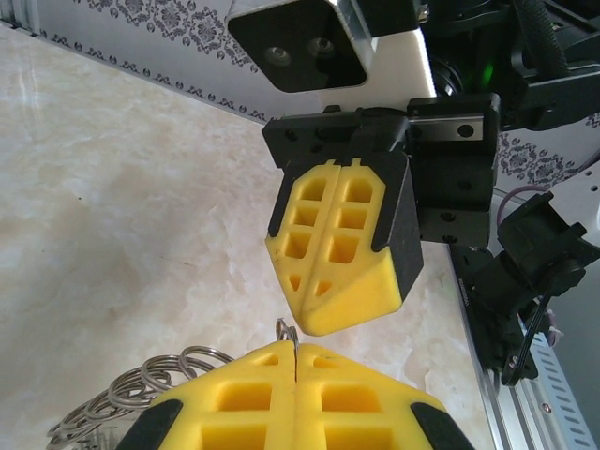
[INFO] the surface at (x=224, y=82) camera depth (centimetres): 65
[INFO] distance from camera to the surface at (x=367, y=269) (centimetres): 12
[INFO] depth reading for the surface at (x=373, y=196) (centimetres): 13
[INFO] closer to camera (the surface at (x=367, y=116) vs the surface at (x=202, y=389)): surface at (x=202, y=389)
